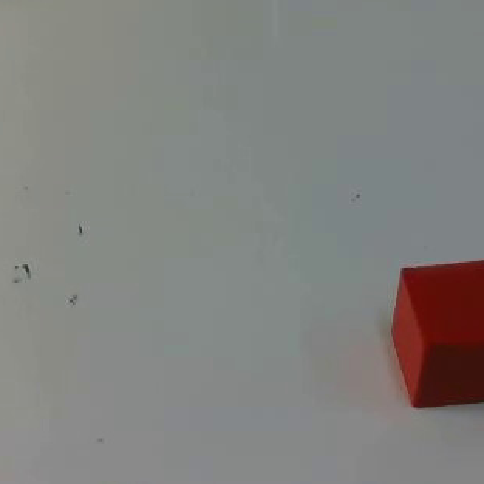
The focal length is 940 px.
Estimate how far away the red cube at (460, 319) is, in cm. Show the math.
True size ≈ 6.8 cm
Edges: (456, 264), (468, 402)
Size in the image = √((468 − 456)² + (402 − 264)²) = 139 px
Depth = focal length × true size ÷ size in the image = 940 × 6.8 ÷ 139 = 46.0 cm
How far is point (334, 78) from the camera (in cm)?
64.6
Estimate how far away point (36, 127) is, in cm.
63.1
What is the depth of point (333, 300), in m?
0.516
